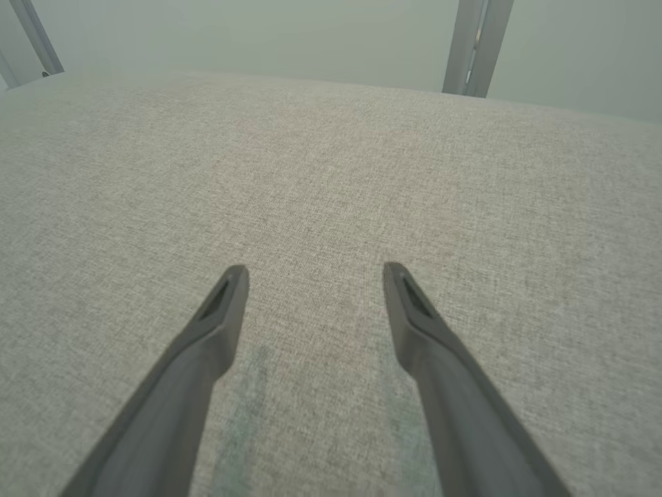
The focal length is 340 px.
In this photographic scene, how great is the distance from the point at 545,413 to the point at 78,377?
6.70 inches

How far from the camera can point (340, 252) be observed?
163 mm

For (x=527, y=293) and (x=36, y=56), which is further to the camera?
(x=36, y=56)

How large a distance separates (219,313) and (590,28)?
0.658 metres

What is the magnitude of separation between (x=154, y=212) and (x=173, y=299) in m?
0.068

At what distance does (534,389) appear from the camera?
12.0 centimetres

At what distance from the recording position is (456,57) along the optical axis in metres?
0.570

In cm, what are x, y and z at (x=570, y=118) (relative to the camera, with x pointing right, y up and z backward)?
(18.4, 10.0, -27.2)

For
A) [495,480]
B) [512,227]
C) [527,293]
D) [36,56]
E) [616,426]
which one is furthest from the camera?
[36,56]

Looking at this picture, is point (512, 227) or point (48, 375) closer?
point (48, 375)

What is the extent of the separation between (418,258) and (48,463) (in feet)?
0.537

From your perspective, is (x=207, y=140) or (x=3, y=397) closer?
(x=3, y=397)

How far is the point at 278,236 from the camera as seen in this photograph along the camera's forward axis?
0.171 meters

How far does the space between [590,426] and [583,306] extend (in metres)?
0.048

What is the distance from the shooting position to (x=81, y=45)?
30.52 inches

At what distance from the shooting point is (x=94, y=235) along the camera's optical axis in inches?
6.95

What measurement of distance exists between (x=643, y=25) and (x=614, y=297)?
0.555m

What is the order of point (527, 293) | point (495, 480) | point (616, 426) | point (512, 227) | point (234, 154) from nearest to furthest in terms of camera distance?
point (495, 480)
point (616, 426)
point (527, 293)
point (512, 227)
point (234, 154)

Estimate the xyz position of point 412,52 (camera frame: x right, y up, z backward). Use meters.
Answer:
(0.137, 0.331, -0.581)

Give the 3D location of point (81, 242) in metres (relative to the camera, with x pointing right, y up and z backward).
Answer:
(-0.136, 0.003, -0.173)

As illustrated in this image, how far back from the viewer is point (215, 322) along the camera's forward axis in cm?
8.2

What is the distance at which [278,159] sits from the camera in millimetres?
222

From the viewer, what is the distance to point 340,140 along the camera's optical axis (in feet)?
0.783
